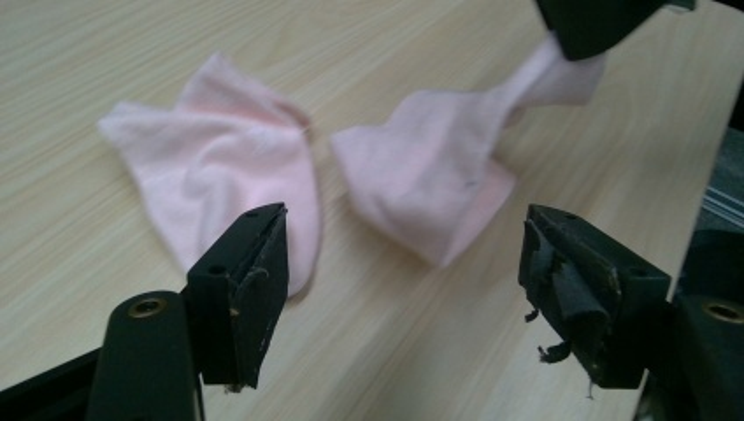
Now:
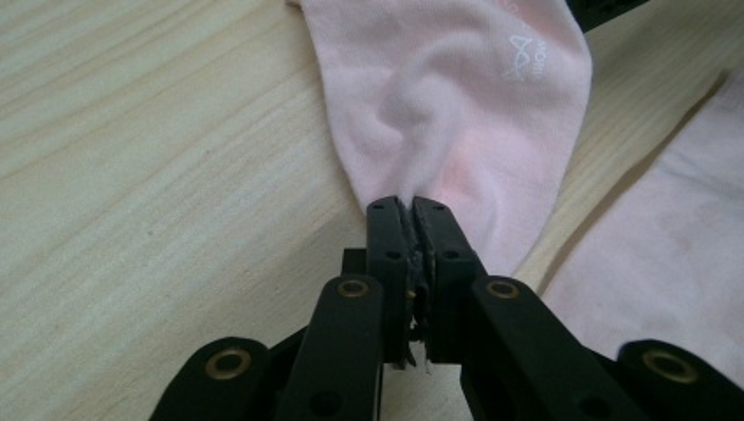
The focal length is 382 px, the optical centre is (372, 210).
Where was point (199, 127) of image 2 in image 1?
[60, 212]
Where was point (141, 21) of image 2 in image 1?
[27, 156]
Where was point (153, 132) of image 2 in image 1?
[25, 221]
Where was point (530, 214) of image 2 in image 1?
[299, 225]
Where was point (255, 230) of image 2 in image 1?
[94, 271]
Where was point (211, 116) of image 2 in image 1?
[70, 204]
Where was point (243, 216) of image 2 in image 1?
[86, 263]
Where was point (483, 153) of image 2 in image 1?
[263, 192]
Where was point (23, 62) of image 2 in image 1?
out of view
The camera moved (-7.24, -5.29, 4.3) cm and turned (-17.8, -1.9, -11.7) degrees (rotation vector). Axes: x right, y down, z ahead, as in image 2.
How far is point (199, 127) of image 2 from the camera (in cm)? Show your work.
Match in image 1: (60, 212)
Lens distortion: small
With the camera's turn undone = (60, 212) rotated by (17.8, 1.9, 11.7) degrees = (77, 25)
Shift in x = 77 − 199 = -122 px
Pixels from centre = 77 − 372 = -295 px
Depth = (focal length × move right − pixels from centre × move ahead) / shift = (382 × (-7.24) − (-295) × 4.3) / (-122) = (-2765.68 − (-1268.5)) / (-122) = -1497.18 / (-122) = 12.3 cm
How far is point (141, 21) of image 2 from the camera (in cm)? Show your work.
Match in image 1: (27, 156)
Lens distortion: small
With the camera's turn undone = (27, 156) rotated by (17.8, 1.9, 11.7) degrees = (39, -49)
Shift in x = 39 − 141 = -102 px
Pixels from centre = 39 − 372 = -333 px
Depth = (focal length × move right − pixels from centre × move ahead) / shift = (382 × (-7.24) − (-333) × 4.3) / (-102) = (-2765.68 − (-1431.9)) / (-102) = -1333.78 / (-102) = 13.1 cm
